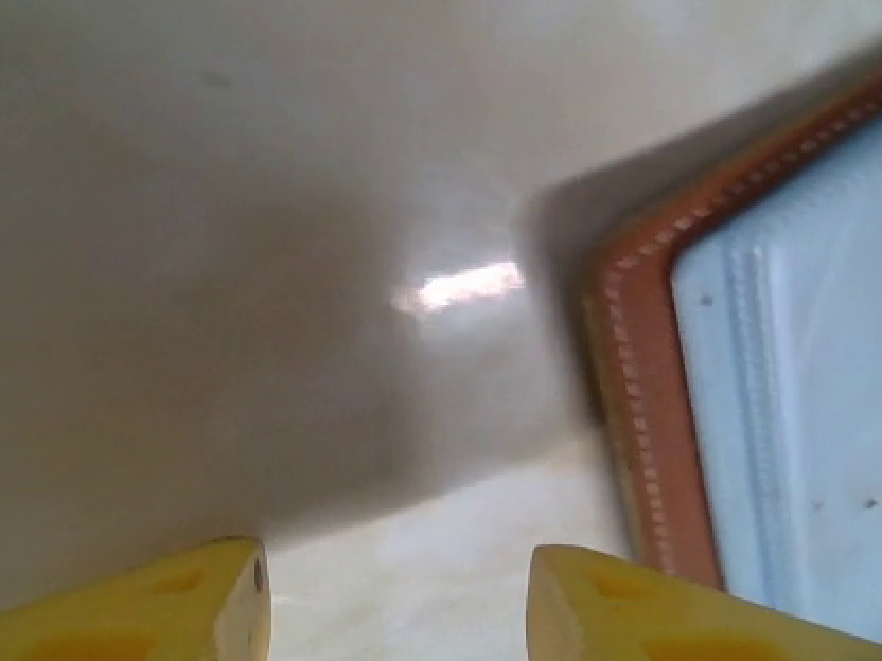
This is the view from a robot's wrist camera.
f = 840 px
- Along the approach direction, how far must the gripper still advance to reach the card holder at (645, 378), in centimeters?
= 1.5
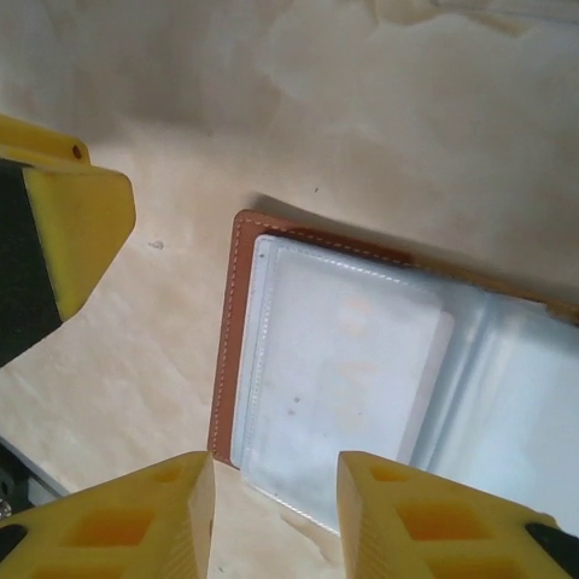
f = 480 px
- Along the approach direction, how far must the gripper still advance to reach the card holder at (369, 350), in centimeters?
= 5.1
